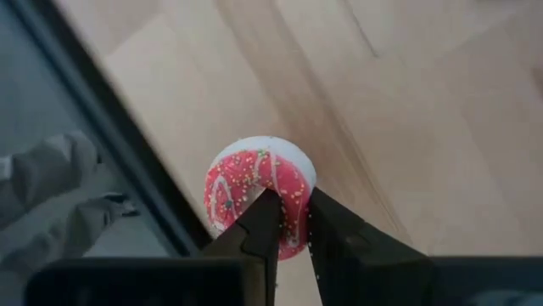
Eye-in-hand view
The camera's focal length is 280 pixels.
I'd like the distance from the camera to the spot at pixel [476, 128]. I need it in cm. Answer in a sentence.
The camera is 11.6 cm from the spot at pixel [476, 128].

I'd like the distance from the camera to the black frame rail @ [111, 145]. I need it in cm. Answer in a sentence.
The camera is 14.0 cm from the black frame rail @ [111, 145].

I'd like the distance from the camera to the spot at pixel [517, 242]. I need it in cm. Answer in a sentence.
The camera is 12.4 cm from the spot at pixel [517, 242].

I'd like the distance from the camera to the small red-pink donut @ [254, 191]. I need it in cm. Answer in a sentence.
The camera is 9.5 cm from the small red-pink donut @ [254, 191].

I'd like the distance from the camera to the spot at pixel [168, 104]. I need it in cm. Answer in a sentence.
The camera is 13.6 cm from the spot at pixel [168, 104].

